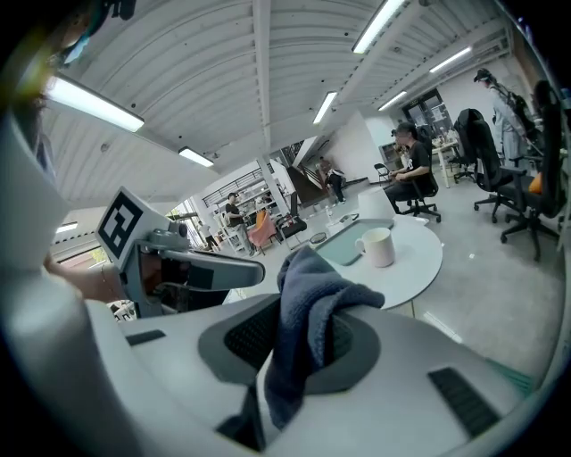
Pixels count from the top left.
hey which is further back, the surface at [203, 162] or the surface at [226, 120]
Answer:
The surface at [203, 162].
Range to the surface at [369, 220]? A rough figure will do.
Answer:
0.6 meters.
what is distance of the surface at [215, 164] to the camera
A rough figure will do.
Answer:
3.3 meters.
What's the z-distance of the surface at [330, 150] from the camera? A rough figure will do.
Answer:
5.2 meters.
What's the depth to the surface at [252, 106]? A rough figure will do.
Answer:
2.0 meters.
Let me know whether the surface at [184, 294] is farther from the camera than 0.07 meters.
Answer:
Yes.
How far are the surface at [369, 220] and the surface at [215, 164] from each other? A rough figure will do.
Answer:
4.1 meters.
